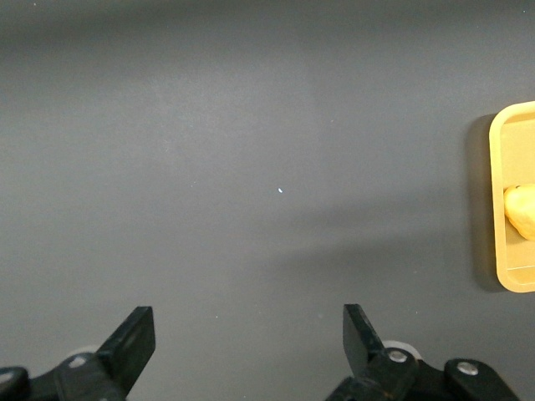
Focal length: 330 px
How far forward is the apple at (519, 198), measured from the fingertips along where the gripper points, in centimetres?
27
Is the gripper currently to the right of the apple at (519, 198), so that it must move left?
No
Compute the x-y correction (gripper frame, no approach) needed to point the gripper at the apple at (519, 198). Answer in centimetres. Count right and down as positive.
35, -5
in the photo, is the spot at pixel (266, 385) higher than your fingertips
No
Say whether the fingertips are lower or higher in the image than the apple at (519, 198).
Lower
